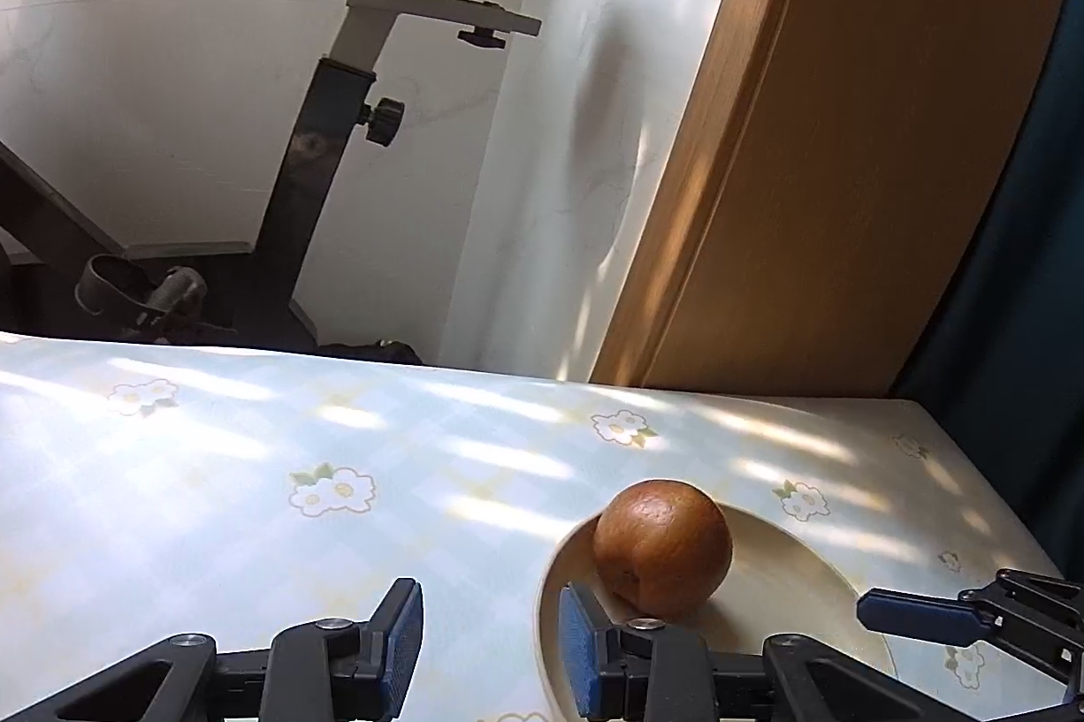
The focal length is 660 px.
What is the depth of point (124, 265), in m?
0.53
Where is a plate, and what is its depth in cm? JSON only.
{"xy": [776, 589], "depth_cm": 33.8}
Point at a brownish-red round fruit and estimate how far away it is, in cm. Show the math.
Location: (659, 541)
Endpoints: (623, 599), (702, 492)
Span in pixels = √((702 − 623)² + (599 − 492)²) = 133 px
Physical span ≈ 6.0 cm
Distance from the camera = focal length × physical span / span in pixels = 660 × 6.0 / 133 = 29.8 cm
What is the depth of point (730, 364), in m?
0.53
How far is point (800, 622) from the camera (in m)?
0.32
